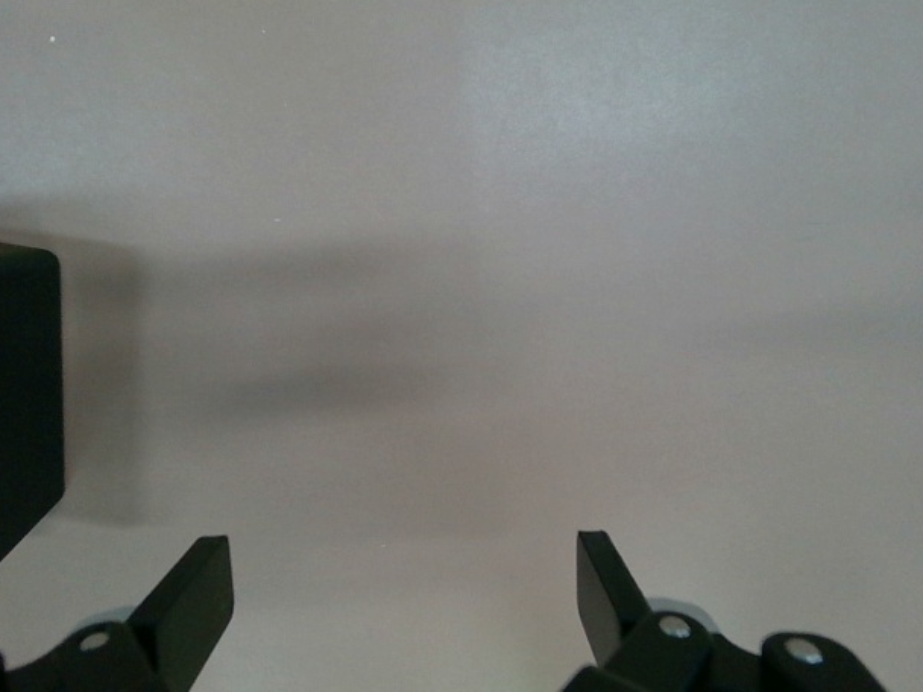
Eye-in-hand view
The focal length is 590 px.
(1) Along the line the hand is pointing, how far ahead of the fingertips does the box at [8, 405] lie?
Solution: Along the gripper's pointing direction, the box at [8, 405] lies ahead of the fingertips by 9.9 in.
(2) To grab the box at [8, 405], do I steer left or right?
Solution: Horizontally, the box at [8, 405] is offset from the gripper to the left.
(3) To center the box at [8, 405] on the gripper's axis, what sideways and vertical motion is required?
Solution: The in-plane displacement from the gripper axis to the box at [8, 405] amounts to 11.7 in left and 0.9 in down.
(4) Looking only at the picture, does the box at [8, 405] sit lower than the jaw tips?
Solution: No.
